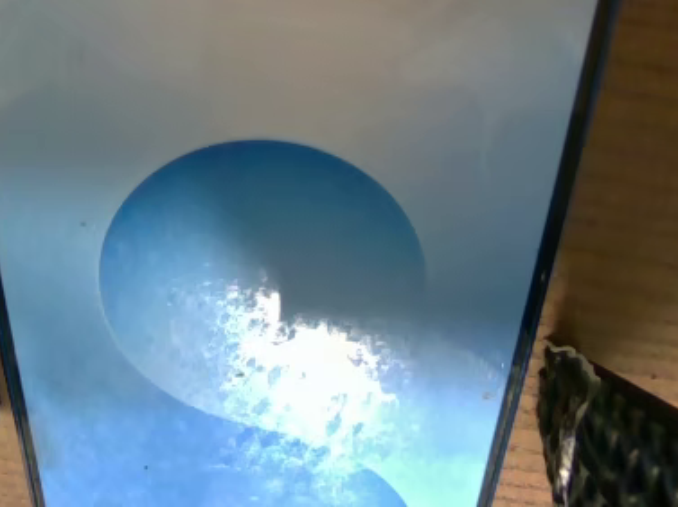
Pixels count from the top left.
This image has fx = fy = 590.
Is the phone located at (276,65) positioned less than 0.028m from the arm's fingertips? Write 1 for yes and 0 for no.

0

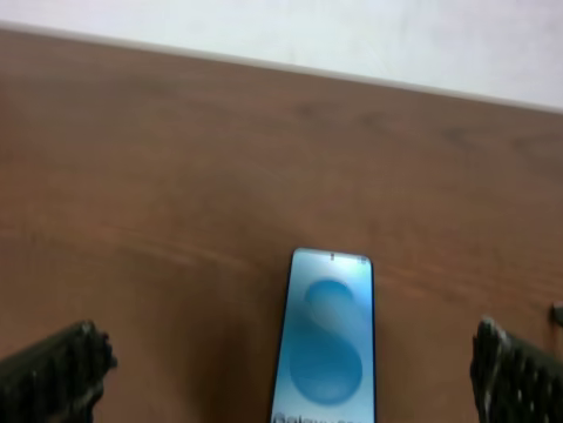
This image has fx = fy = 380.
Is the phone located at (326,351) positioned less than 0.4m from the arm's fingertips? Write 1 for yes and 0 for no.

1

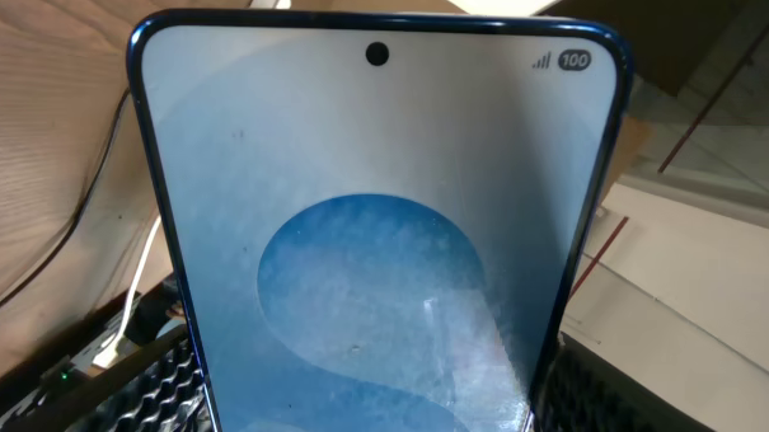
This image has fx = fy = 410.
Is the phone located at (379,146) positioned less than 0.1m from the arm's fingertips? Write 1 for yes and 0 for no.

1

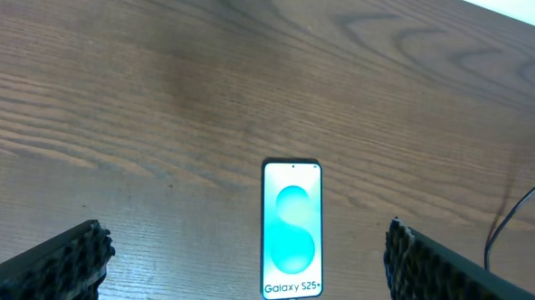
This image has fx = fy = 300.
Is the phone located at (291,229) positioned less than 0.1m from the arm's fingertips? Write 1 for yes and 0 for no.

0

